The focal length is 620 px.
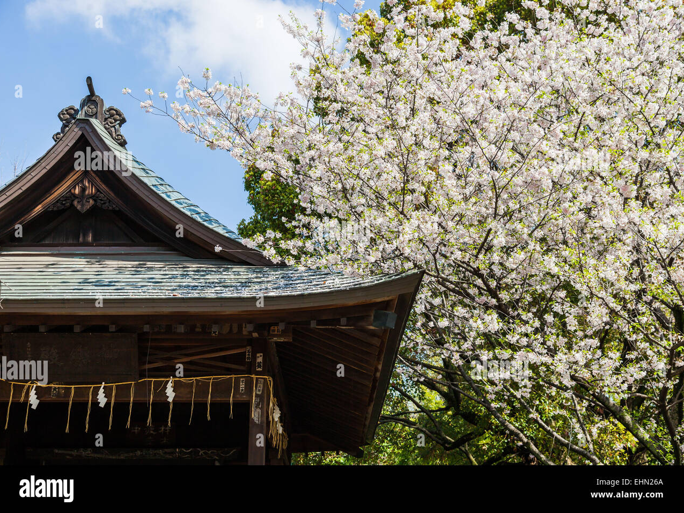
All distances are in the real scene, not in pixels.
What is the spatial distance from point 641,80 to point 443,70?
137 inches

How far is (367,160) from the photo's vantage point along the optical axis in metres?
10.3

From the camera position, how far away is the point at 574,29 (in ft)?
38.3

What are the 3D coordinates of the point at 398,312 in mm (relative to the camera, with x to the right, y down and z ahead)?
(565, 552, 6200)

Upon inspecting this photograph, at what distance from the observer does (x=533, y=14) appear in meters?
15.1

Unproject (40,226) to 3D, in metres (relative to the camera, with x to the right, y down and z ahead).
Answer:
(-3.90, -0.39, 8.07)

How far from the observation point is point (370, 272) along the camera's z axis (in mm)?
10415

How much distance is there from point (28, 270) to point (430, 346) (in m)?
6.83

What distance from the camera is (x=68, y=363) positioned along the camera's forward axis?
645cm

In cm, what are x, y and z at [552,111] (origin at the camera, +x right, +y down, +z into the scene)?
(364, -251, 1079)

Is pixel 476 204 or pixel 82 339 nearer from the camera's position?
pixel 82 339

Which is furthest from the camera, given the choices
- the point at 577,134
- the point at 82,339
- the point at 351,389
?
the point at 577,134

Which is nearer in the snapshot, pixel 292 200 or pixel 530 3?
pixel 530 3

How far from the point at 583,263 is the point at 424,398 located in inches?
516

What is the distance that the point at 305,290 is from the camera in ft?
20.2

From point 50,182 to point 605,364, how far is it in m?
7.90

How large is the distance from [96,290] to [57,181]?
8.39 ft

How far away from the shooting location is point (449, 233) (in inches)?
366

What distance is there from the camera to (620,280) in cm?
865

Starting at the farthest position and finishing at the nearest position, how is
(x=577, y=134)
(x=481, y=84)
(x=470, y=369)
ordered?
(x=470, y=369) → (x=481, y=84) → (x=577, y=134)

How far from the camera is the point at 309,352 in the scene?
7585 mm

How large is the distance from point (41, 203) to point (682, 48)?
33.7 feet

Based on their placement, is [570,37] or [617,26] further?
[617,26]
